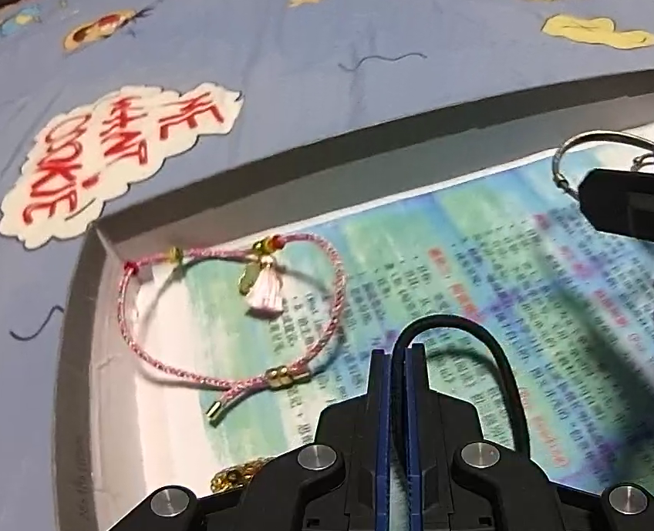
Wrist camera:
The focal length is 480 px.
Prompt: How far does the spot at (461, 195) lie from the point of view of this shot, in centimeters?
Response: 18.6

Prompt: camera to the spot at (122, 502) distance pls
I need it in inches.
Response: 4.4

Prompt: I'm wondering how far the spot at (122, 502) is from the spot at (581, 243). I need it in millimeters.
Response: 178

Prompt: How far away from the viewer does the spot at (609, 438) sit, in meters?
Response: 0.111

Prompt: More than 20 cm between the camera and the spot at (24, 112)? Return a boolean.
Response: true

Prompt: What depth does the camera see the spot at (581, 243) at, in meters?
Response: 0.161

